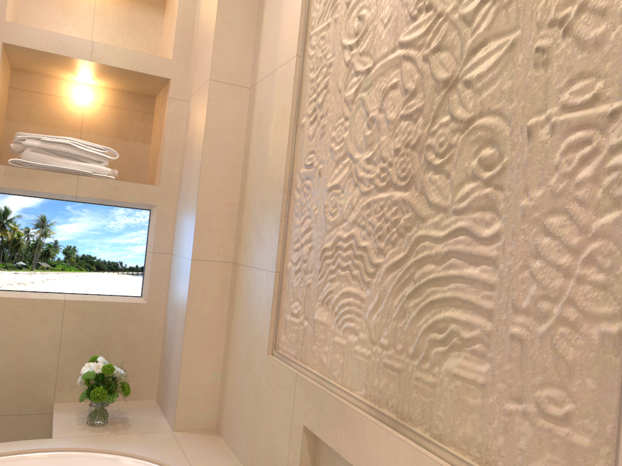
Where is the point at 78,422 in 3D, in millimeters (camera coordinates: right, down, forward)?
(-810, 658, 1872)

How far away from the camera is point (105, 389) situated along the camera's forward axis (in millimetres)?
1824

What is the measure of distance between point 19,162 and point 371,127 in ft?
4.84

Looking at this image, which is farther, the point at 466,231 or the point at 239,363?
the point at 239,363

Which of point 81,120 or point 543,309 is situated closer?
point 543,309

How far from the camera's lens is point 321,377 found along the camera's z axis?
1.28 m

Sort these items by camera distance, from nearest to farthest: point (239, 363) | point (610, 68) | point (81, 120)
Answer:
point (610, 68)
point (239, 363)
point (81, 120)

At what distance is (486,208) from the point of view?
33.7 inches

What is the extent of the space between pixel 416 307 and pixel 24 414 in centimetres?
170

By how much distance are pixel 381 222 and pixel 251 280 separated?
73 centimetres

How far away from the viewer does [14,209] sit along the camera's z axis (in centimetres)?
200

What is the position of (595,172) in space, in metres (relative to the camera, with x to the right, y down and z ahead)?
(0.36, -0.08, 0.68)

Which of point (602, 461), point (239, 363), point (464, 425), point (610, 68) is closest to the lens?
point (602, 461)

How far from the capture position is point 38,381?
6.64 ft

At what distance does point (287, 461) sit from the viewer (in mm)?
1360

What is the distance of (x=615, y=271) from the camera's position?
2.12 feet

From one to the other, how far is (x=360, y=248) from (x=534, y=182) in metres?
0.48

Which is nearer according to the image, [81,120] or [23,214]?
[23,214]

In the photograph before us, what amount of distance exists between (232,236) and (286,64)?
64 cm

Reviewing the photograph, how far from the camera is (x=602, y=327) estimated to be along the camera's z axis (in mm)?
652

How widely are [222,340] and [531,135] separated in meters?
1.42

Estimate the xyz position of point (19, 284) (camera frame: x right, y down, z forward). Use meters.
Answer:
(-1.09, 0.19, 2.01)

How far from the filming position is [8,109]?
2295 millimetres
